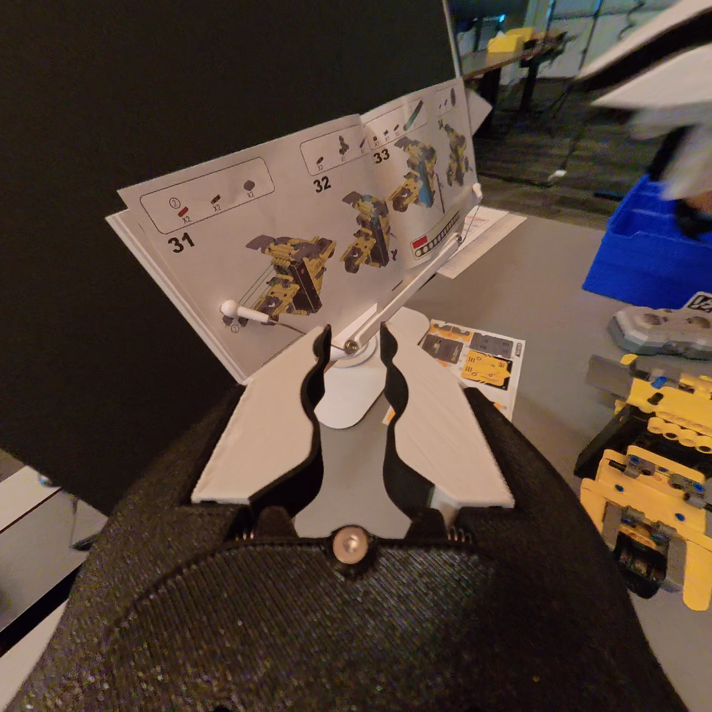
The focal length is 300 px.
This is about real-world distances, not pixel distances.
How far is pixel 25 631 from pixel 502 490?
1.352ft

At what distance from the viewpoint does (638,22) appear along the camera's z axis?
3.990 meters

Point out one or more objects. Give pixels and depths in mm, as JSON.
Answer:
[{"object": "open instruction booklet", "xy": [293, 231], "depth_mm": 199}, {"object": "blue bin", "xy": [647, 254], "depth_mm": 380}, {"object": "sticker sheet", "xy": [477, 358], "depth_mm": 392}, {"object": "partly built yellow brick vehicle", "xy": [655, 481], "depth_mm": 206}, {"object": "white stand", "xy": [346, 404], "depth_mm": 357}]

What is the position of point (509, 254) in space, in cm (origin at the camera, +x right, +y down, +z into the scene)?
(28.0, -18.5, 54.4)

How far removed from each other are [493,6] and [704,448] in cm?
663.4

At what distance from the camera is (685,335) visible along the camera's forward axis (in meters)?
0.345

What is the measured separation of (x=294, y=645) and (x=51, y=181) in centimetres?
18.8

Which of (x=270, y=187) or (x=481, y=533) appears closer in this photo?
(x=481, y=533)

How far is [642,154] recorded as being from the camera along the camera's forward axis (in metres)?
2.736

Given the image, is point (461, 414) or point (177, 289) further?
point (177, 289)

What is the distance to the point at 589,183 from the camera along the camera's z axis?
96.81 inches

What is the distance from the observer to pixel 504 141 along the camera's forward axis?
3.301 m

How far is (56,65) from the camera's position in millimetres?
124

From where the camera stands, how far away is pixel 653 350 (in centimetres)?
36.2

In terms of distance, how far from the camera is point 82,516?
278 mm

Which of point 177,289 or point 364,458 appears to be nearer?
point 177,289

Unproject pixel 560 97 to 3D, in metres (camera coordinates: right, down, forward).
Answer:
(2.635, -3.326, 3.842)

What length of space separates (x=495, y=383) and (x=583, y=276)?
284mm
